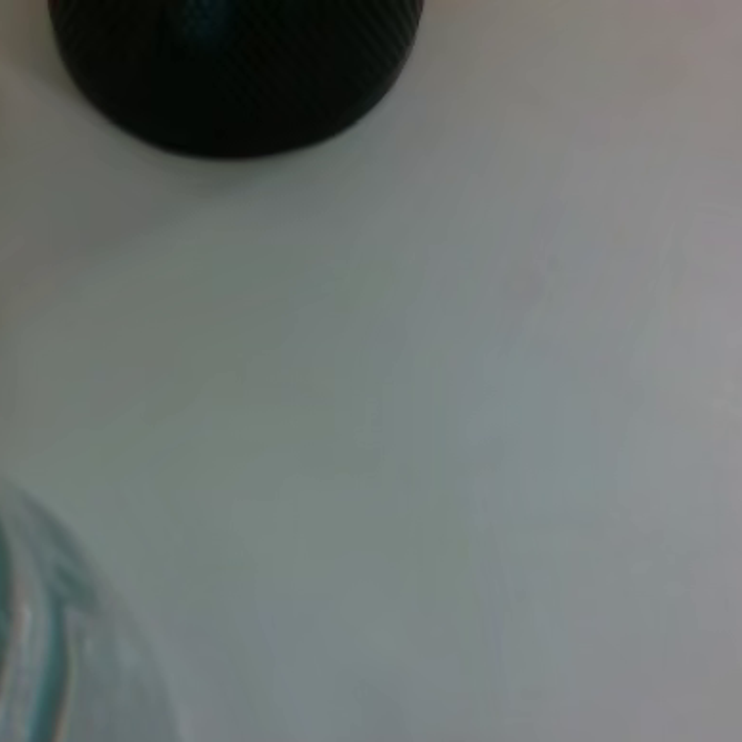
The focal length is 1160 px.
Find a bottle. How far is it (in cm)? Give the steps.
Location: (205, 77)
Endpoints: (73, 78), (396, 78)
Size in the image = 396 - 73 = 323 px
True size ≈ 6.7 cm
Depth = focal length · true size / size in the image = 1160 · 6.7 / 323 = 24.1 cm
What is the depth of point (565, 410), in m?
0.223
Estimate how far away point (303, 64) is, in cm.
22.2
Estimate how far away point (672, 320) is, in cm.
22.9
